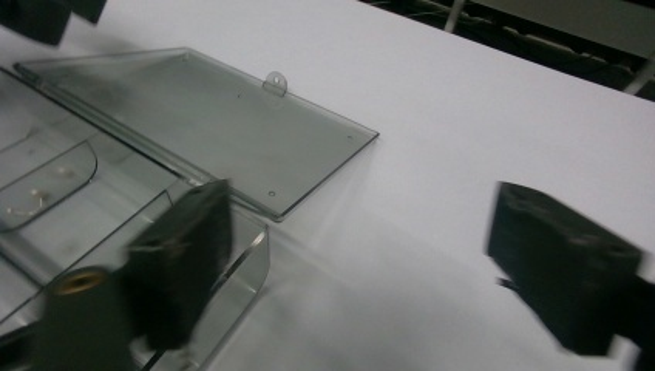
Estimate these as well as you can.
Going straight from the spot at pixel (475, 22) to the lid seen at (209, 122) covers 73.5 inches.
Along the camera's viewing axis, the spot at pixel (251, 119) is 9.3 inches out.
The lid seen at (209, 122) has a depth from the camera of 9.1 inches.
In this image, the depth of the spot at pixel (536, 107) is roughly 11.2 inches.
The depth of the spot at pixel (475, 22) is 66.8 inches.
A straight line from the spot at pixel (536, 107) to the spot at pixel (414, 71) would be 4.2 inches long.
From the viewpoint of this photo, the spot at pixel (88, 245) is 6.4 inches away.
